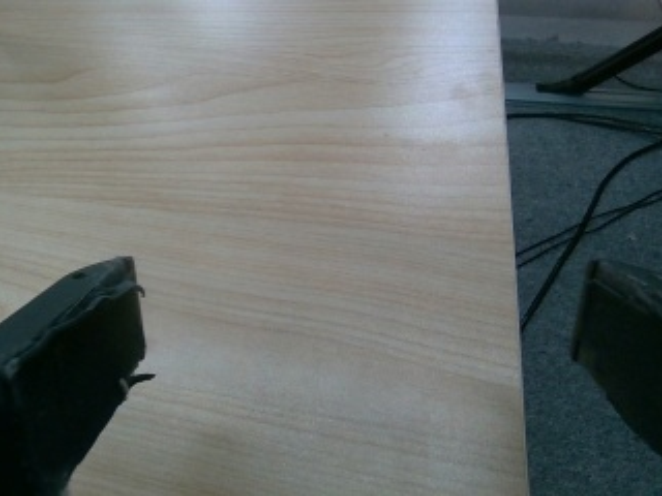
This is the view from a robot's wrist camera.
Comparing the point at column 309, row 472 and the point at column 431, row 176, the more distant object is the point at column 431, row 176.
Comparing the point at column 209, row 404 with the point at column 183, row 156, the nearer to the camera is the point at column 209, row 404.
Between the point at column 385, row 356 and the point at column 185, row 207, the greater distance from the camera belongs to the point at column 185, row 207.
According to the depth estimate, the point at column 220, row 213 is 6.1 inches from the camera.
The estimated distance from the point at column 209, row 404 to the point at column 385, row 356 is 1.8 inches.
